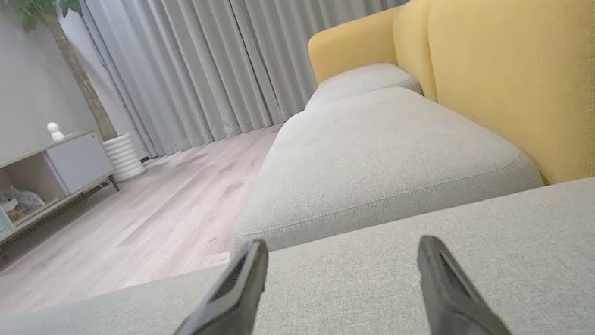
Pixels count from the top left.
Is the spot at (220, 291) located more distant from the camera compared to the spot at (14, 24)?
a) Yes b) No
b) No
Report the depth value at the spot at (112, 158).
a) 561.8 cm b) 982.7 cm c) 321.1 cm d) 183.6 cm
c) 321.1 cm
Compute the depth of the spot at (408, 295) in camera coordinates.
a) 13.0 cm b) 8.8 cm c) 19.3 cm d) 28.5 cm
d) 28.5 cm
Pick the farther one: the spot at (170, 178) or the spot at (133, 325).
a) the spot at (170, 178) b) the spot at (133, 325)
a) the spot at (170, 178)
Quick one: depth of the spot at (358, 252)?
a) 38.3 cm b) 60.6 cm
a) 38.3 cm
